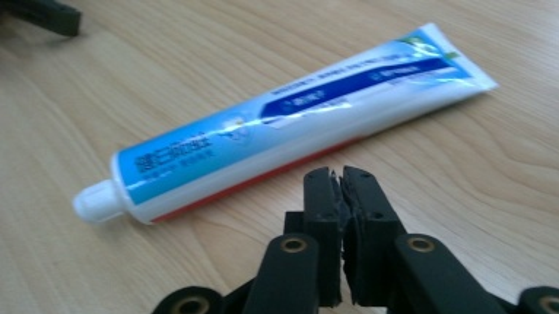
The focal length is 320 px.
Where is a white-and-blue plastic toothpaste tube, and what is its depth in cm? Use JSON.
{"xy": [409, 76], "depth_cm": 16.1}
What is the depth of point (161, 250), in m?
0.154
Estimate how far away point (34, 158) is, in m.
0.195
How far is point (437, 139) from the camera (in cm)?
16.4
